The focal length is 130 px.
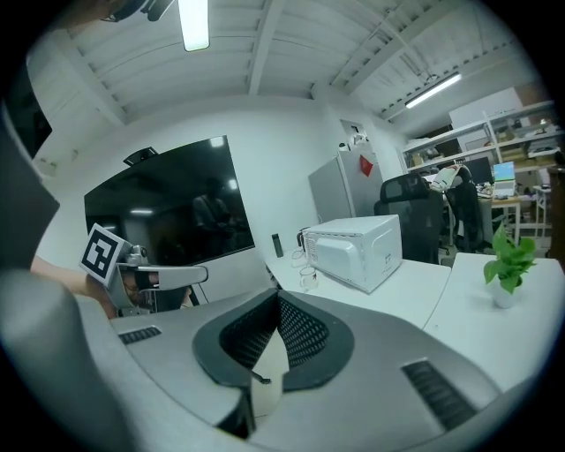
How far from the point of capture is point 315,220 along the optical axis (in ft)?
4.889

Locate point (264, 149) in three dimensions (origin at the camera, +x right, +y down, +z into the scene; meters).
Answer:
(-0.158, -0.812, 1.317)

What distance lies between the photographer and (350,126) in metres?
1.418

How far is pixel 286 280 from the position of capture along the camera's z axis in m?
0.777

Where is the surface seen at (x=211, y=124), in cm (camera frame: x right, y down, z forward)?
(-73.5, -108.9, 115.4)

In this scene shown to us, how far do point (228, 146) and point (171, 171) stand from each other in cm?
36.8

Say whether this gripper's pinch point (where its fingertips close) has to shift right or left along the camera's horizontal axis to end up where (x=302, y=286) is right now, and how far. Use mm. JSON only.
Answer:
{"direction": "right", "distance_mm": 129}

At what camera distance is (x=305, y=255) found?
1.051 metres

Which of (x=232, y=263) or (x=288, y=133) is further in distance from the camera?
(x=288, y=133)

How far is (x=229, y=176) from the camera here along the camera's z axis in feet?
2.365

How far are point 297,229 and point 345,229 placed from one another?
2.975 ft

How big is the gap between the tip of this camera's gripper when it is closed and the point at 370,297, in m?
0.538

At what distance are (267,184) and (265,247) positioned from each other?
0.642 metres

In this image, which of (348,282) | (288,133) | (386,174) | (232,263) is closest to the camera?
(348,282)

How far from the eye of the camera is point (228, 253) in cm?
72.3

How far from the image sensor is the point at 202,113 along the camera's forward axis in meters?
1.117

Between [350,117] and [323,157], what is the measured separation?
793mm

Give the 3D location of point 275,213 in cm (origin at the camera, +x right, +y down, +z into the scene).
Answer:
(-3.3, -12.0, 135.8)

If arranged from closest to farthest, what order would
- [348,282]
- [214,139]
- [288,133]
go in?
1. [348,282]
2. [214,139]
3. [288,133]

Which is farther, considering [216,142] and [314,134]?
[314,134]

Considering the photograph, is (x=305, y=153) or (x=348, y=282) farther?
(x=305, y=153)

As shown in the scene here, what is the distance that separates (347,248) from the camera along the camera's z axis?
472 millimetres

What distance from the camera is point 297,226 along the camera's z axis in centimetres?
142.7

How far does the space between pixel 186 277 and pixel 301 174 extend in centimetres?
148.8

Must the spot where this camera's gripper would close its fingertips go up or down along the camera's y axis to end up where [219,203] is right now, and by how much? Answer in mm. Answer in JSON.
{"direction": "up", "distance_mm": 174}

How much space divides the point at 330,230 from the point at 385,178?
6.150 ft

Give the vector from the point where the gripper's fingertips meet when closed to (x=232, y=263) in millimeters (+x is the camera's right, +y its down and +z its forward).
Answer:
(-442, 322, 1114)
